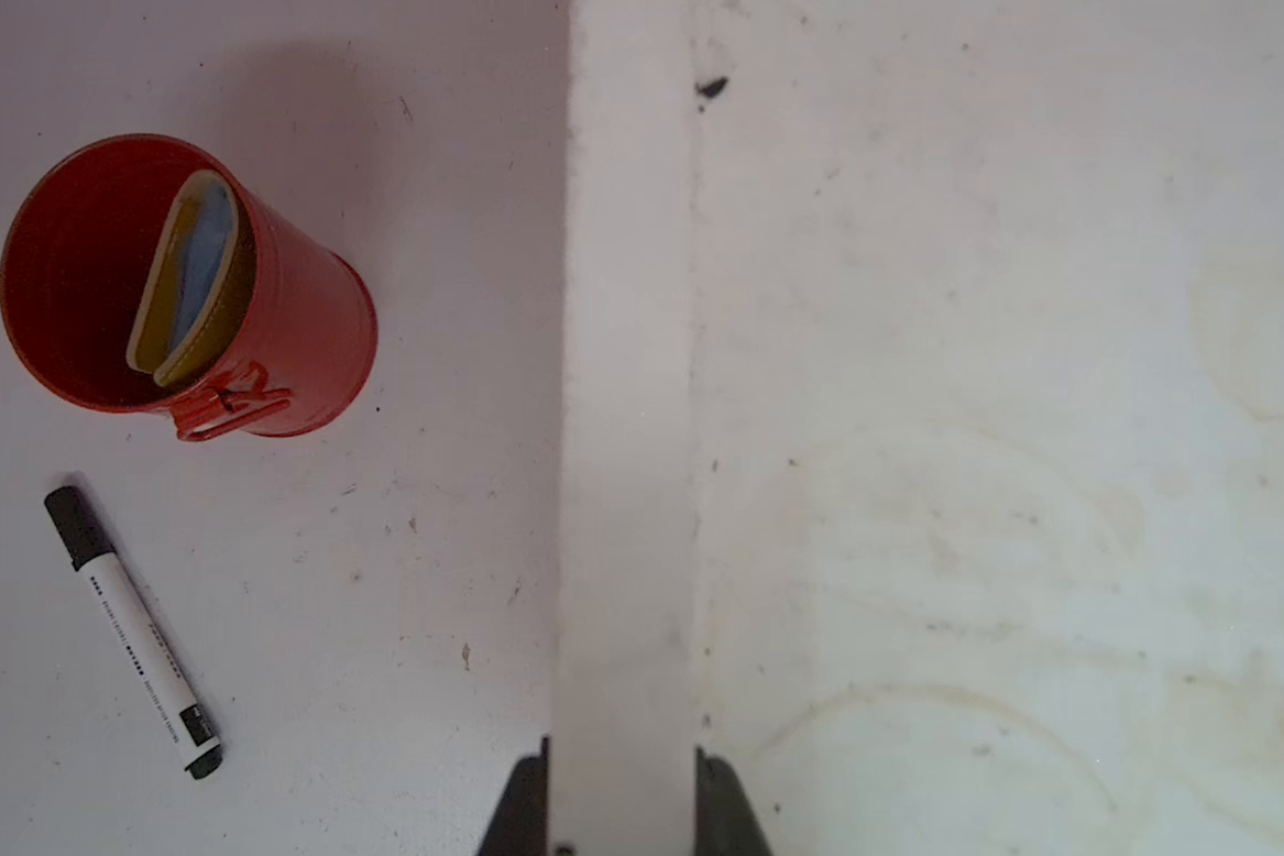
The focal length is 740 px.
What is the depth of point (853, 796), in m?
0.121
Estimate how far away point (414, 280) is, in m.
0.369
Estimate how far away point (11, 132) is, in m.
0.395
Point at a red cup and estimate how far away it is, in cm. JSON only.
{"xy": [283, 379], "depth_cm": 29.3}
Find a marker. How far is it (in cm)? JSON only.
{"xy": [70, 512], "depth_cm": 35.7}
